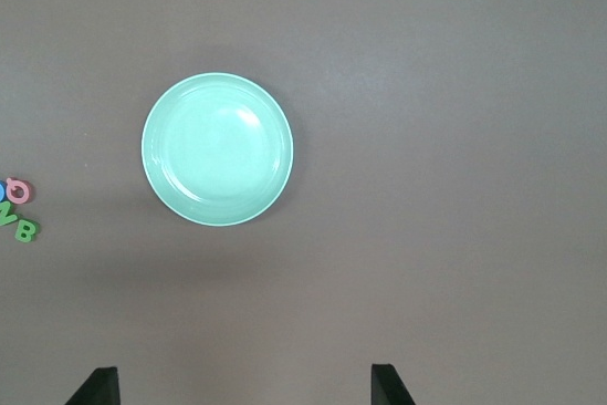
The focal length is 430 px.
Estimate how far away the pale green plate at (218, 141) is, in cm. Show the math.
Physical size: about 19.7 cm
Opposite edges: (217, 73), (217, 225)
Size in pixels = 225 - 73 = 152 px
Distance = focal length * physical size / size in pixels = 430 * 19.7 / 152 = 55.7 cm
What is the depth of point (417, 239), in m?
0.603
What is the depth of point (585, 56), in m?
0.550
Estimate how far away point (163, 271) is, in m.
0.618
